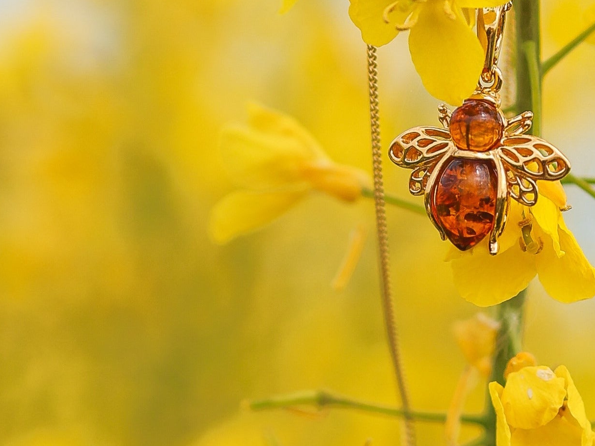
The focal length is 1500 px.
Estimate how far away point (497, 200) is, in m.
0.150
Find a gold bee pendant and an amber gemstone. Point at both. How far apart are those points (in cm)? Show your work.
Gold bee pendant: pixel (478, 160), depth ≈ 15.3 cm
Amber gemstone: pixel (465, 200), depth ≈ 15.0 cm
Difference across the image ≈ 0.4 cm
Depth difference = 15.3 - 15.0 = 0.3 cm
Distance = √(difference across the image² + depth difference²) = √(0.4² + 0.3²) = 0.5 cm
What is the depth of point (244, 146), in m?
0.186
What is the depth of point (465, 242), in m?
0.150
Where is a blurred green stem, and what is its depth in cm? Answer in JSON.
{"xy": [349, 403], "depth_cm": 17.4}
